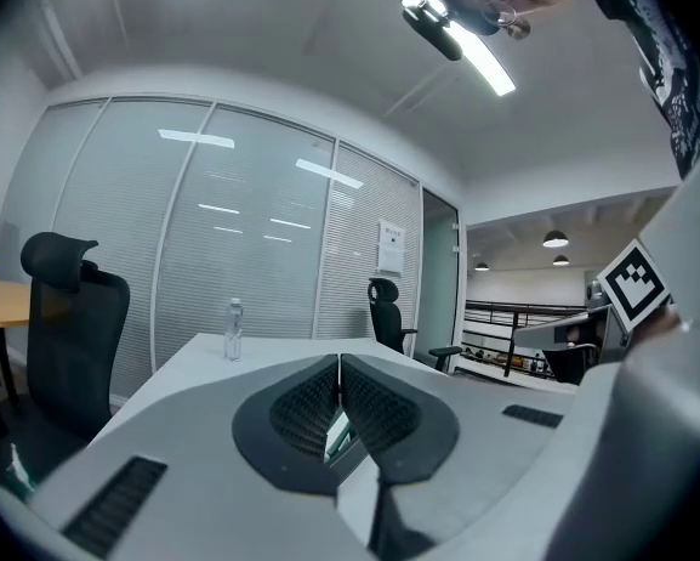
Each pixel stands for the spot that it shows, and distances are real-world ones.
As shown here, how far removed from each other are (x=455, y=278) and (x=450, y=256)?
312mm

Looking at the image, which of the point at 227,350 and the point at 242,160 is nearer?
the point at 227,350

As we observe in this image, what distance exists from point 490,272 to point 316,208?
3.960 meters

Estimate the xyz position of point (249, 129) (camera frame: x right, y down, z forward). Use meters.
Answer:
(-0.755, -1.150, 1.011)

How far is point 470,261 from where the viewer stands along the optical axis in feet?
12.973

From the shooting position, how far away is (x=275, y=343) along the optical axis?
860mm

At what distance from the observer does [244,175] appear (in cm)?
103.0

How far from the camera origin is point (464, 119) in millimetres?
1913

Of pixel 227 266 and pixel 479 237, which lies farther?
pixel 479 237

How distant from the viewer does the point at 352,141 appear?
1.446 meters

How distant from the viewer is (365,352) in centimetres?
89.5

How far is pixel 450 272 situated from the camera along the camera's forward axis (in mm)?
2389

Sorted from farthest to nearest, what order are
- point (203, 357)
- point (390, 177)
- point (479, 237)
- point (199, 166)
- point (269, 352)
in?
point (479, 237) > point (390, 177) > point (199, 166) > point (269, 352) > point (203, 357)

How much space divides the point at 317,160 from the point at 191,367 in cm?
154.8

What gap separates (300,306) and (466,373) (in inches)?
99.19

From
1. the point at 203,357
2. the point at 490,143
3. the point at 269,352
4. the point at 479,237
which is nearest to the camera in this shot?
the point at 203,357

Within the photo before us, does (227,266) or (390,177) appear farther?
(390,177)

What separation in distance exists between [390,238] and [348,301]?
0.714 metres

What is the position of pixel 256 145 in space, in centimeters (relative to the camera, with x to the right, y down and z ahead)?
(-68.4, -100.4, 105.2)

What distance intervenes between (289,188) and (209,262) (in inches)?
29.78

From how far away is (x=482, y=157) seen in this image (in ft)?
7.115

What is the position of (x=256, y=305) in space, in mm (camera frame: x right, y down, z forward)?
(-606, 169, 1104)

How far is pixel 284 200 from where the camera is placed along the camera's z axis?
118.2 centimetres
